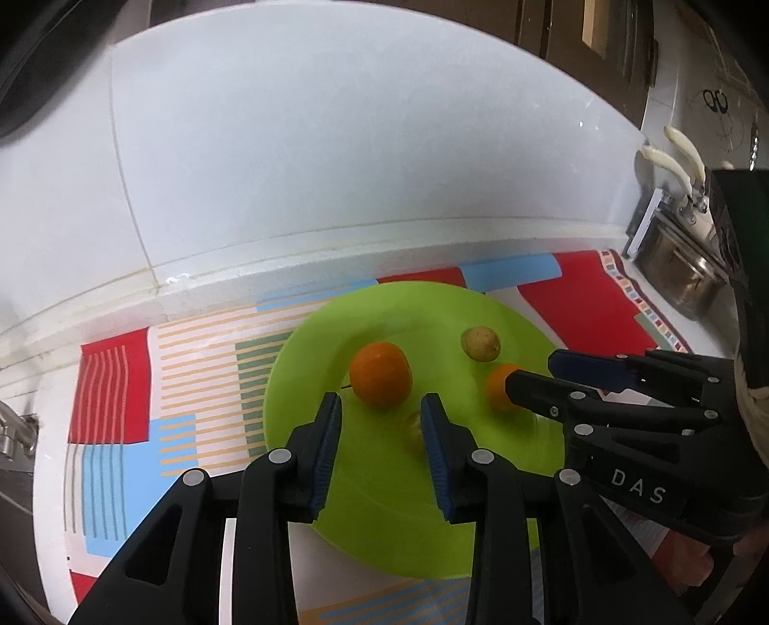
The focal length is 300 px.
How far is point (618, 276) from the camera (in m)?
0.350
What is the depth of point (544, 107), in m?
0.197
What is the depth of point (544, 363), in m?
0.203
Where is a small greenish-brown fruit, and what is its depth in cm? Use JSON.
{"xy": [481, 343], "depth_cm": 20.3}
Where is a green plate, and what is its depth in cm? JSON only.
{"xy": [383, 517], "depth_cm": 12.8}
